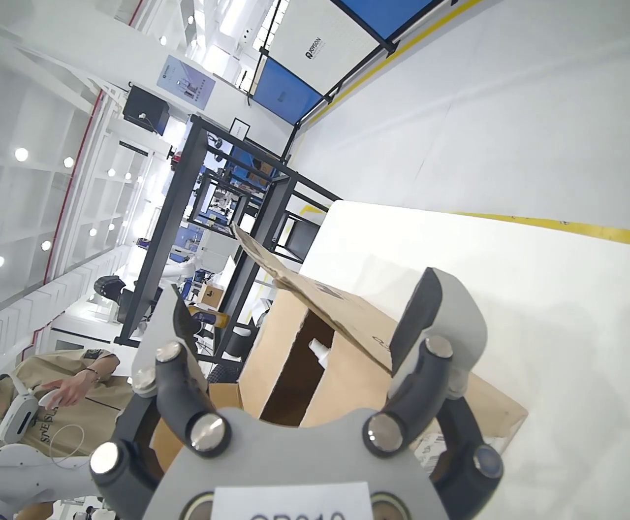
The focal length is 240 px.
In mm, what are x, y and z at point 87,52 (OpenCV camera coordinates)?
(-2904, -2771, 2732)

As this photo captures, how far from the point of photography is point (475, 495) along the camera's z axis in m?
0.06

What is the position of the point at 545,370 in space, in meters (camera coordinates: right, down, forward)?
(0.214, 0.097, 0.200)

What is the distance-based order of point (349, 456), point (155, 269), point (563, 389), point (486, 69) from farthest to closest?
point (486, 69)
point (155, 269)
point (563, 389)
point (349, 456)

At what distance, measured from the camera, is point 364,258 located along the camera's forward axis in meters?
0.49

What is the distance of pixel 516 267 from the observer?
0.816 feet

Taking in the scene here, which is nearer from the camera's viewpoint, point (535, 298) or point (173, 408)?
point (173, 408)

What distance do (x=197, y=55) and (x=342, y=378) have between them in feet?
17.95

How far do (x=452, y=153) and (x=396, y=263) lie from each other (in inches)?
45.56

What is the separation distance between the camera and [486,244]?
0.940 ft

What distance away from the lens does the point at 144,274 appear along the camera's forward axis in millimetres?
748

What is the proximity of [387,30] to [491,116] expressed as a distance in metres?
1.78

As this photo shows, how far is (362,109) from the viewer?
2.36m

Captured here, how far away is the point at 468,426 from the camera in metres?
0.07

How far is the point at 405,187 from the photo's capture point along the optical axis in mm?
1428

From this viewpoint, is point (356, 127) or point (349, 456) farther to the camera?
point (356, 127)

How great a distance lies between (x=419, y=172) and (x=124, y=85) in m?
4.06

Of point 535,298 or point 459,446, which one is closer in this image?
point 459,446

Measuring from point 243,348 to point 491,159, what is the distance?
1702mm

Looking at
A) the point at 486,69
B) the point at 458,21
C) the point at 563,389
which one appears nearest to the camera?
the point at 563,389

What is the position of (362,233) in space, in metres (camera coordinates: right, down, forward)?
(0.119, -0.060, 0.532)

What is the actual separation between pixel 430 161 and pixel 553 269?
1.33 m

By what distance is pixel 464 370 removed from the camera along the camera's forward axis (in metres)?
0.07
